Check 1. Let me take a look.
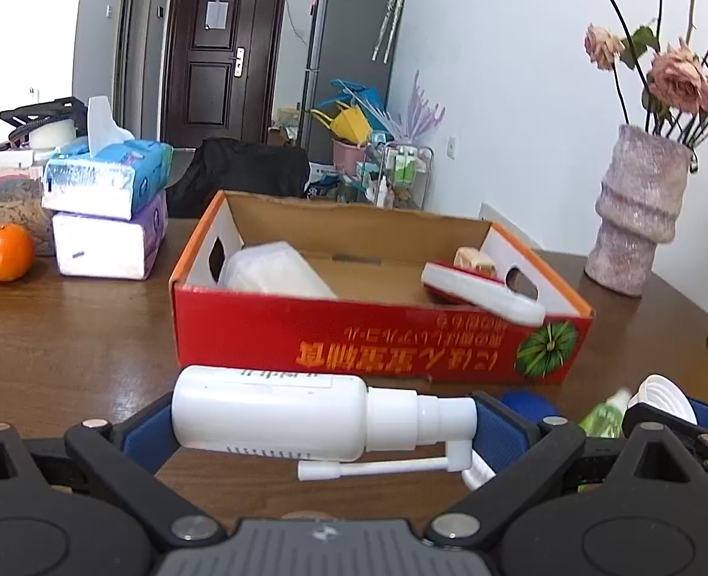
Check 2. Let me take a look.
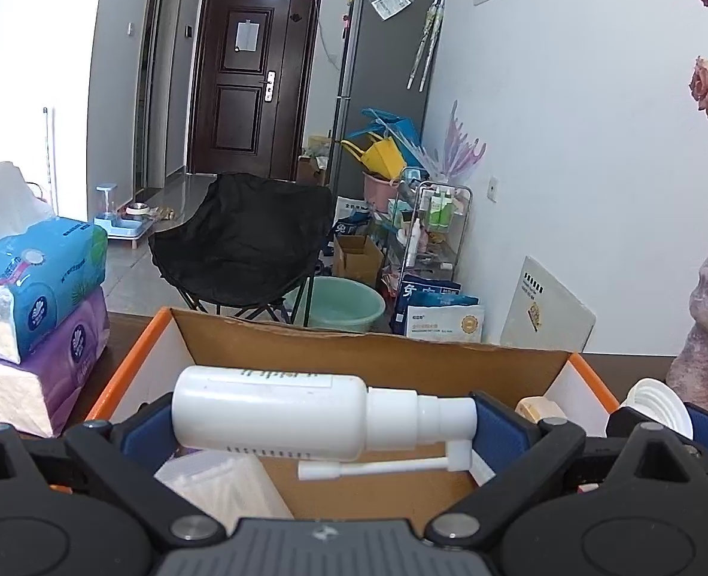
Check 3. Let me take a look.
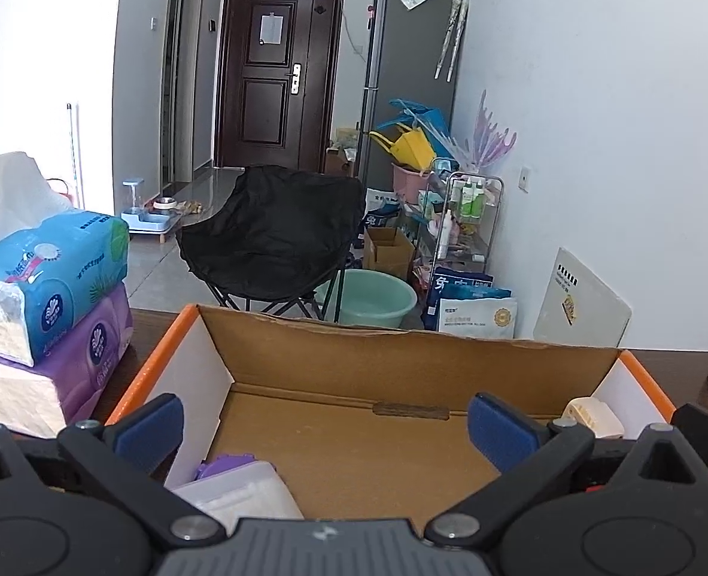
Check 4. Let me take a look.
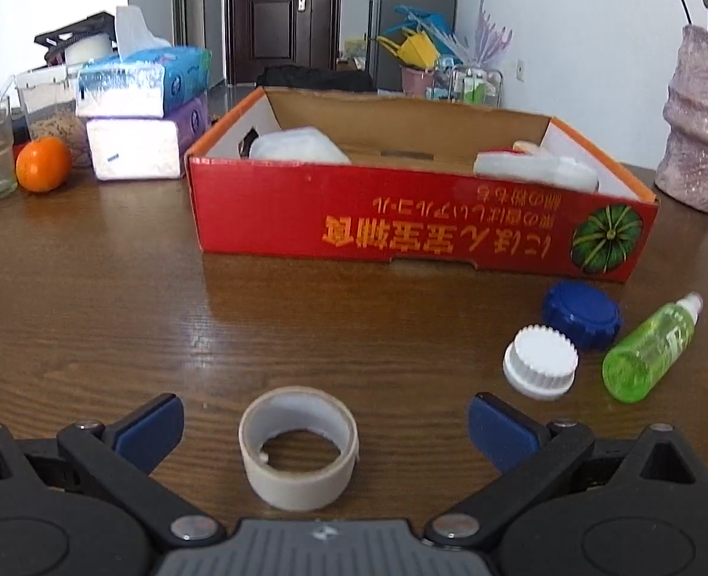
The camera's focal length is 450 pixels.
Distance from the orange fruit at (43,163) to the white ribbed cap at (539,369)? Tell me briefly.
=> Somewhere around 44.9 centimetres.
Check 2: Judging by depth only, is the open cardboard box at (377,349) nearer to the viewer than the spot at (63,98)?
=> Yes
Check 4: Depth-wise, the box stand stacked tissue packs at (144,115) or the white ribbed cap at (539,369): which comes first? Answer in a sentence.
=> That's the white ribbed cap.
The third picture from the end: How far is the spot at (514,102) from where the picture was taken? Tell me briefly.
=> Depth: 150.0 centimetres.
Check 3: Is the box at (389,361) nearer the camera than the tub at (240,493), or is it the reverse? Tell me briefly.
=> Closer: the tub
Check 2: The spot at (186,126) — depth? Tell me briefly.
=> Around 394.5 centimetres.
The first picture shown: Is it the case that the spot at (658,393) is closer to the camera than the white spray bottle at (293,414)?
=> No
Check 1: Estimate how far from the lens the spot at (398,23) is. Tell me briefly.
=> 256.9 centimetres or so.
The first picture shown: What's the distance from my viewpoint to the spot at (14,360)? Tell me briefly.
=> 26.3 centimetres from the camera.
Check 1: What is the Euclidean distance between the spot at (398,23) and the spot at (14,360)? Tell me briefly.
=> About 297.2 centimetres, straight-line.
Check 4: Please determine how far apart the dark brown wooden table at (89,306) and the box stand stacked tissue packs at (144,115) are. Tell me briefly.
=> Close to 21.0 centimetres.
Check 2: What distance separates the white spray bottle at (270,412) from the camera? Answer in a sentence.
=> I'd estimate 12.1 centimetres.
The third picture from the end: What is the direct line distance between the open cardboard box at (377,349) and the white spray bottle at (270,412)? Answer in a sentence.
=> I'd say 20.2 centimetres.
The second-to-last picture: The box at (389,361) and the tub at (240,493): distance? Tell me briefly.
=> About 15.3 centimetres.
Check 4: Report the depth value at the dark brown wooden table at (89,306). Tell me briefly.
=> 23.9 centimetres, roughly.
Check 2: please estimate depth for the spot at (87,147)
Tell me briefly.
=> Depth: 206.9 centimetres.
